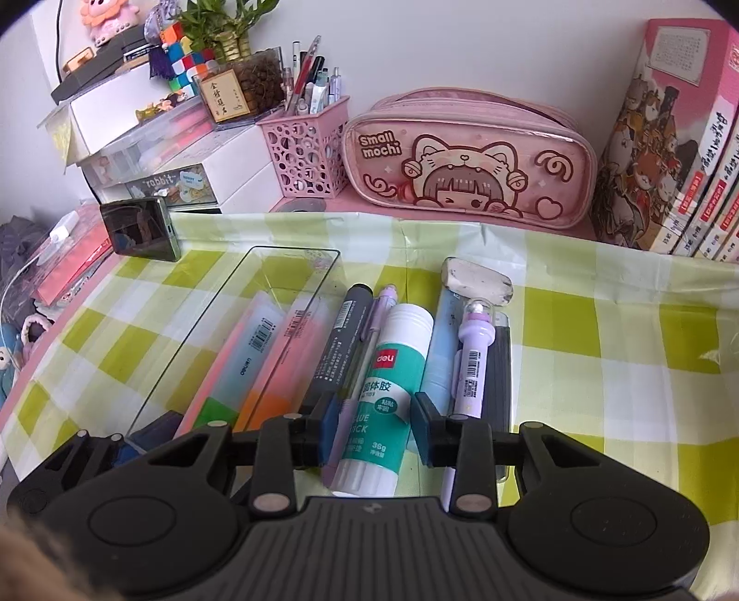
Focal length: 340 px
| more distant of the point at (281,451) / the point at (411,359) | the point at (411,359) |
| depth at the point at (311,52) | 23.8 cm |
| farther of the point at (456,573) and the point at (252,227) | the point at (252,227) |
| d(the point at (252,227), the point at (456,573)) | 30.2 cm |
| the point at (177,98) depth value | 27.2 cm |
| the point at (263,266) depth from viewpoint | 28.8 cm |
